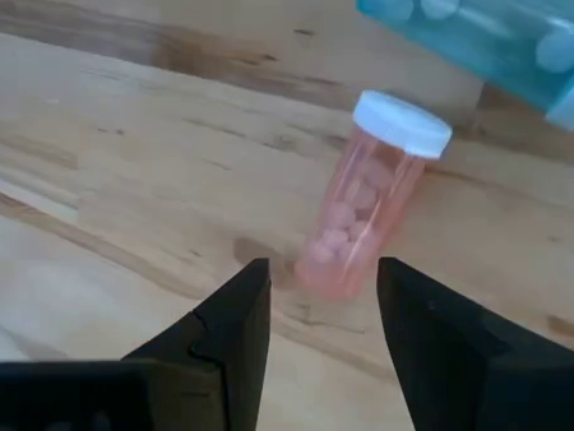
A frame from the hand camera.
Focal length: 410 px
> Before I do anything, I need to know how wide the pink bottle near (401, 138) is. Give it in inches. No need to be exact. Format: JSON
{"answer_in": 1}
